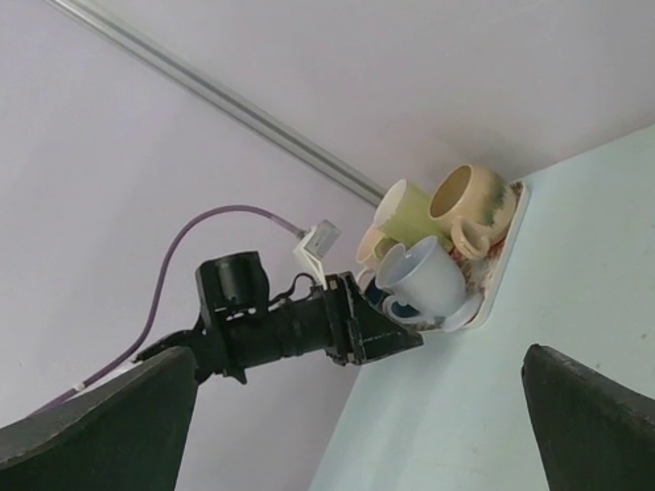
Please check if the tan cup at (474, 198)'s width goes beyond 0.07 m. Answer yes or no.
yes

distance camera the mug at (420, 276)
0.690 m

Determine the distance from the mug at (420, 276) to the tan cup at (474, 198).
0.113 m

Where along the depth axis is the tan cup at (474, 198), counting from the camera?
0.680 m

